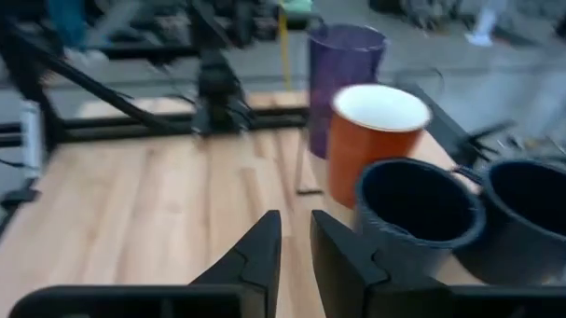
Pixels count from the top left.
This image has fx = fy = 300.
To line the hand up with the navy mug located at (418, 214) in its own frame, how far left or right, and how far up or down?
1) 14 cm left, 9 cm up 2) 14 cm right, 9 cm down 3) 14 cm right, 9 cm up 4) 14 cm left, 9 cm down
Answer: 2
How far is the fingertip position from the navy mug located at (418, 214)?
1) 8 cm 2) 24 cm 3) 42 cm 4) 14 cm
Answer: 2
